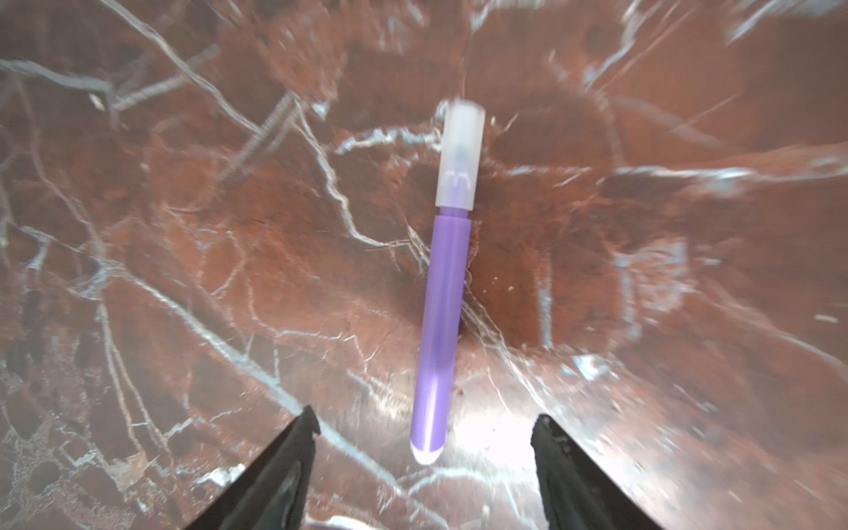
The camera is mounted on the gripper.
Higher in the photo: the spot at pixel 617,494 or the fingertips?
the fingertips

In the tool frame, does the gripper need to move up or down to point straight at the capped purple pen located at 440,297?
up

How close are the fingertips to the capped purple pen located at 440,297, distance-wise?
4.5cm

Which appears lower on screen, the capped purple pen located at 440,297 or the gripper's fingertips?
the gripper's fingertips

